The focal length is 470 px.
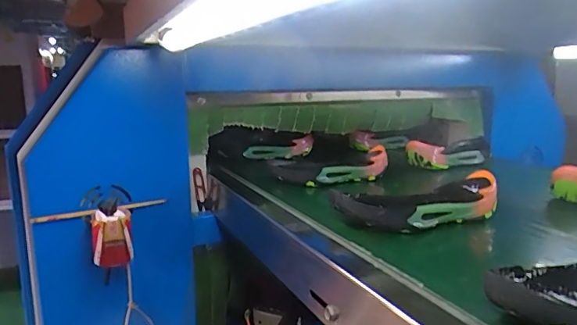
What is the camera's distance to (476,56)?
1082 mm

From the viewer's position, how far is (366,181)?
0.91m

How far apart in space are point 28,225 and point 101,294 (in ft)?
0.62

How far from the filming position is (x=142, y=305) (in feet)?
3.19

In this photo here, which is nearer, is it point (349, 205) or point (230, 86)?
point (349, 205)

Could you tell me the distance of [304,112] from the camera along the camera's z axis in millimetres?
1028

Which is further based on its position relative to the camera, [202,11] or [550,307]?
[202,11]

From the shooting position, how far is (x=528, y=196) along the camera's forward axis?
760 mm

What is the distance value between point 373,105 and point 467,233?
50.6 cm

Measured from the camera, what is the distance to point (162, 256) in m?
0.98

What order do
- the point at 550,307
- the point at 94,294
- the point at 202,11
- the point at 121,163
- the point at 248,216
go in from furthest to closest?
the point at 121,163
the point at 94,294
the point at 248,216
the point at 202,11
the point at 550,307

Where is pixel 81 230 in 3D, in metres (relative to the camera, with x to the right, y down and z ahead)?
(-0.389, 0.127, 0.881)

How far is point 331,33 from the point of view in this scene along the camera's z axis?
0.85 m

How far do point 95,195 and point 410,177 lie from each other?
63.2cm

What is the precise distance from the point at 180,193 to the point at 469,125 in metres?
0.72

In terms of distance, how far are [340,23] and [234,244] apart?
0.50 m

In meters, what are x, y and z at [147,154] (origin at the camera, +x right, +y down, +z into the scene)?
(-0.297, -0.017, 0.984)

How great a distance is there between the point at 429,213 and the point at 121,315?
632 millimetres

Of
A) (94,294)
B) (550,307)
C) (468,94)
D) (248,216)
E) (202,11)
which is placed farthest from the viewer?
(468,94)

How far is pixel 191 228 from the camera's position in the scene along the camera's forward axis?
963 mm

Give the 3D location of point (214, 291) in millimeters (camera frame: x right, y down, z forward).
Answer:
(-164, 287, 1037)

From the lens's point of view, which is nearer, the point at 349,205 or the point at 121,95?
the point at 349,205

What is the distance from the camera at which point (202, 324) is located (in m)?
1.04
